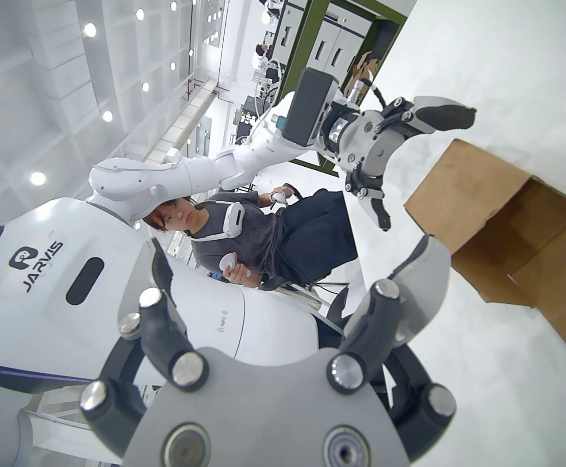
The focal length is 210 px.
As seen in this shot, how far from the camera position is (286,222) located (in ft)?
3.181

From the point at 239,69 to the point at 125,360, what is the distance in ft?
25.704

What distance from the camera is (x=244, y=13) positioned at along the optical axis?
5.060m

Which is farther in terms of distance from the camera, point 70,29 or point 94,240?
point 70,29

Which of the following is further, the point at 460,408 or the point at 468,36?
the point at 468,36

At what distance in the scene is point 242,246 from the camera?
93.5 centimetres

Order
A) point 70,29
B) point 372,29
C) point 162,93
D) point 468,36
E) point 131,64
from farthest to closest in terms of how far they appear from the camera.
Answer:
point 162,93
point 131,64
point 70,29
point 372,29
point 468,36

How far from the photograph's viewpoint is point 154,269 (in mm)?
88

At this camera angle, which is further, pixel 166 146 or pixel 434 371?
pixel 166 146

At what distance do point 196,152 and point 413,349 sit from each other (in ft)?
22.235

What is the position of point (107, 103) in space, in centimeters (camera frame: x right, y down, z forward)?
(-359.8, -248.2, 417.3)

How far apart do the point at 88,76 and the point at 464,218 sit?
5.790 m

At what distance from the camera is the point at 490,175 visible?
0.149 m

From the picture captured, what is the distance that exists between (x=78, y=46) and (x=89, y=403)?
568.0 cm

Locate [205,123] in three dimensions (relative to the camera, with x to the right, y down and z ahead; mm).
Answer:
(-2169, -2928, 6150)

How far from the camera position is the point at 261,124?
1.367 feet

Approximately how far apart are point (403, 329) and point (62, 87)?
17.890 ft

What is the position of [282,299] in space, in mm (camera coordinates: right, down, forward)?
(8, 180, 487)

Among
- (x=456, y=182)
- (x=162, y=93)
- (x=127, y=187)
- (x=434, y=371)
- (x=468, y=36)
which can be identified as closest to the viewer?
(x=456, y=182)

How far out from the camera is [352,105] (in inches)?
11.08

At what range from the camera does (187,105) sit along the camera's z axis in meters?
6.186

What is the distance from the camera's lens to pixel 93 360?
0.879 feet

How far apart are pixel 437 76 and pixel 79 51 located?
5.583 meters
